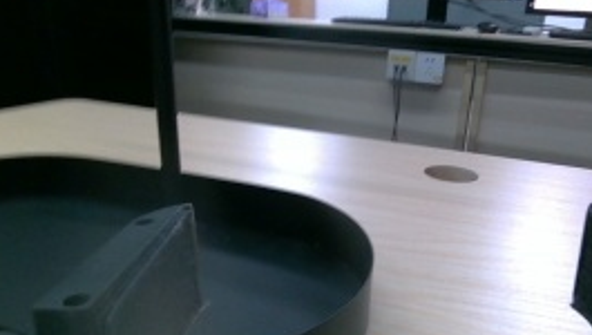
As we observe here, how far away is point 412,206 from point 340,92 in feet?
4.00

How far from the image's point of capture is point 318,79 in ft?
5.14

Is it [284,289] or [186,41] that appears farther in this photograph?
[186,41]

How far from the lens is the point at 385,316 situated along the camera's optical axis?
224mm

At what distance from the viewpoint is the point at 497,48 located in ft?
3.96

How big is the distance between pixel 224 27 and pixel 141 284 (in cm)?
157.7

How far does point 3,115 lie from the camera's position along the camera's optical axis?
0.60 meters

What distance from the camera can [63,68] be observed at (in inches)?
42.93

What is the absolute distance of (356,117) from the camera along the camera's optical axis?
1.54 m

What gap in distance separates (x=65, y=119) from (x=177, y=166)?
1.134 feet

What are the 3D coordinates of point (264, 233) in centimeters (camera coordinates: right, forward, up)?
(-1.8, 29.8, -4.0)

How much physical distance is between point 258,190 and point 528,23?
5.205 feet

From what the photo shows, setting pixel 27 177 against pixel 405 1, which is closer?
pixel 27 177

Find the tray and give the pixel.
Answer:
[320,322]

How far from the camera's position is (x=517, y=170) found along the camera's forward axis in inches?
17.38

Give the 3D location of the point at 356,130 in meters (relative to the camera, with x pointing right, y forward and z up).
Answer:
(0.196, 1.553, 0.116)

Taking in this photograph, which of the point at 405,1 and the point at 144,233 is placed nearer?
the point at 144,233

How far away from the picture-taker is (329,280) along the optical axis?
0.25 meters
